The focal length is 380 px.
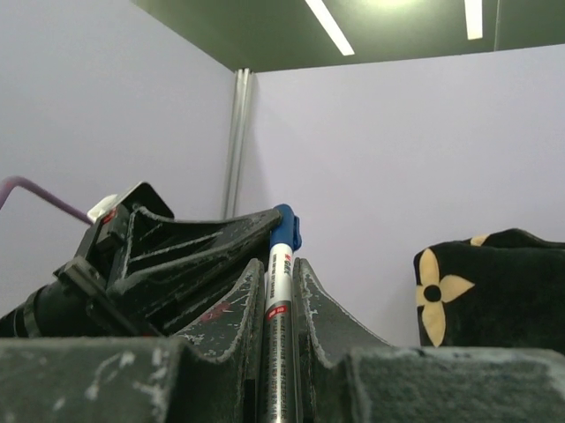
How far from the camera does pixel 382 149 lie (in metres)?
0.815

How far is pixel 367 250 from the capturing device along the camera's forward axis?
2.645 ft

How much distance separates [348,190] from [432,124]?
21.9 cm

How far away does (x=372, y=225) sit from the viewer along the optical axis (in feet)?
2.652

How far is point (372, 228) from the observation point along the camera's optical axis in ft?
2.650

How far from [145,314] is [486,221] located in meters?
0.692

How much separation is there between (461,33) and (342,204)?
8.265 ft

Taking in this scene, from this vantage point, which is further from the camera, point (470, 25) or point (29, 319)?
point (470, 25)

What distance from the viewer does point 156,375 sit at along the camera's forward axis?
32mm

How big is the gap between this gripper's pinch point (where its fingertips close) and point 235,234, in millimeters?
50

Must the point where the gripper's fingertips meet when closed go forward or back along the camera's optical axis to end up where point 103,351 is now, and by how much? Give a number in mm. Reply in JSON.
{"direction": "back", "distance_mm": 116}

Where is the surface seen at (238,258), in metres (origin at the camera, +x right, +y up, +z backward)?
(-0.021, -0.023, -0.184)

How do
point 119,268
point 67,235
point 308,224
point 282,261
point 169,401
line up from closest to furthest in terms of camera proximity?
point 169,401 → point 282,261 → point 119,268 → point 67,235 → point 308,224

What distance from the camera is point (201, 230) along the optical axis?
214 mm

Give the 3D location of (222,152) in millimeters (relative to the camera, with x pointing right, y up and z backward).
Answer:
(-148, 146, -958)

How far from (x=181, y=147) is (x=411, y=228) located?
0.517 metres

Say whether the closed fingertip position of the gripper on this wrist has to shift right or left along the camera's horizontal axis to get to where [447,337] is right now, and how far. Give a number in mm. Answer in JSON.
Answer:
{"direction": "right", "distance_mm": 260}

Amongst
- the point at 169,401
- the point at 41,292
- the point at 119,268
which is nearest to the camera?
the point at 169,401

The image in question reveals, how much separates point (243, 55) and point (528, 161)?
8.609ft

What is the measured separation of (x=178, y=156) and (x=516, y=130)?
674 millimetres

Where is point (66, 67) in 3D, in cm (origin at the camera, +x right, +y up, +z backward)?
(-34.5, 23.1, -61.6)

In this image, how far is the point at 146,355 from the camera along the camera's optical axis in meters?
0.033

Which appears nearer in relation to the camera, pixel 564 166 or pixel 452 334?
pixel 452 334

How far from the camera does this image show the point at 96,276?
0.181m

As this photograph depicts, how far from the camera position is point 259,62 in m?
2.953

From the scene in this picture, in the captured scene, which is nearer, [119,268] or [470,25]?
[119,268]

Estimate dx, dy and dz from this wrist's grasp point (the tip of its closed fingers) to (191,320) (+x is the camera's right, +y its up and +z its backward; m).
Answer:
(-0.045, -0.032, -0.040)
